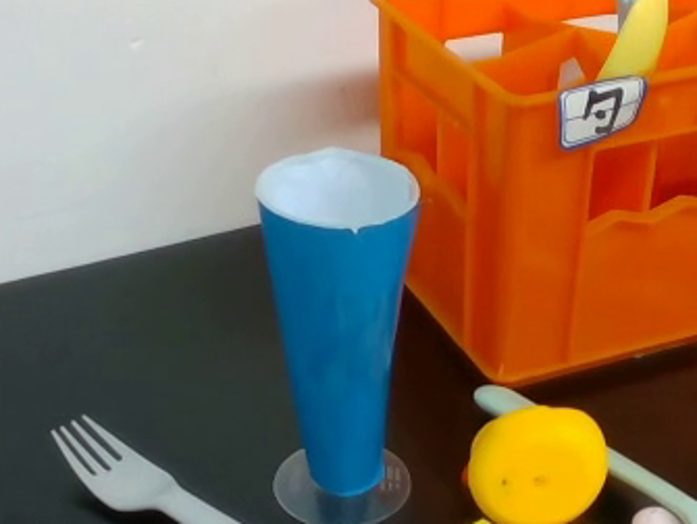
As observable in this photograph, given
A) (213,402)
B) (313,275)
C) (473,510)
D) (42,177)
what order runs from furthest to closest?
(42,177), (213,402), (473,510), (313,275)

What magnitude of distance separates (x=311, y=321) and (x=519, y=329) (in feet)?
0.420

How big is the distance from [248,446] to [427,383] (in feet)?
0.286

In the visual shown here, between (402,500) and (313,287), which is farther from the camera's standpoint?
(402,500)

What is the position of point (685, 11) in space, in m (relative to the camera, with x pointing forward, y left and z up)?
(0.631, -0.167, 0.124)

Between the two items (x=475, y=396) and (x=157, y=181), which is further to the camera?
(x=157, y=181)

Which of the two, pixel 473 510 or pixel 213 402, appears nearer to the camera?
pixel 473 510

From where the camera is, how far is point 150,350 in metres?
0.560

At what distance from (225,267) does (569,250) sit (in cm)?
19.0

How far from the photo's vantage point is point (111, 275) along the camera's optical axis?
0.620 m

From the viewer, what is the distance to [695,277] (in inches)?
21.22

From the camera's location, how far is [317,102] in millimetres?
645

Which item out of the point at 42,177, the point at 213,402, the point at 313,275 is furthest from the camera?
the point at 42,177

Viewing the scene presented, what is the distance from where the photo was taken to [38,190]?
0.598 m

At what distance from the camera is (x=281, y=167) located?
430mm

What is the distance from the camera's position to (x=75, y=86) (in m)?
0.583

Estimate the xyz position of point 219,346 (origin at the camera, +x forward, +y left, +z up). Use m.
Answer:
(0.563, 0.058, -0.038)

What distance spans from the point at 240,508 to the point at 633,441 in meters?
0.161

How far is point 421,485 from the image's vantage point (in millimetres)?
477

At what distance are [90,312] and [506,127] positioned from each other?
0.226 metres

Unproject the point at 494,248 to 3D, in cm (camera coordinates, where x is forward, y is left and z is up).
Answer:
(50.6, -5.9, 0.6)

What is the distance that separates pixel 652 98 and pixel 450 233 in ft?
0.353

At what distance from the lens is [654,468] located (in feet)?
1.580
